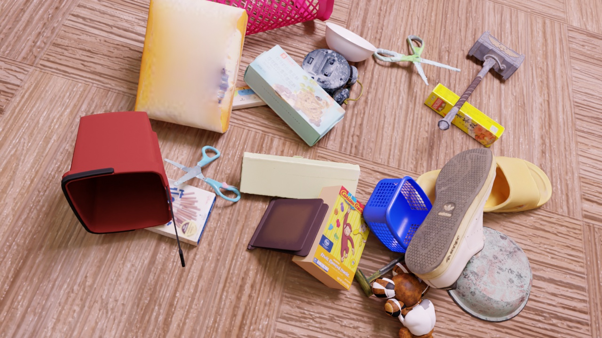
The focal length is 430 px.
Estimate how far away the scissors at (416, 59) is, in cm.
84.3
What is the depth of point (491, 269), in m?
0.67
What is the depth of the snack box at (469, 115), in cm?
81.3
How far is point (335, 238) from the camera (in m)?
0.63
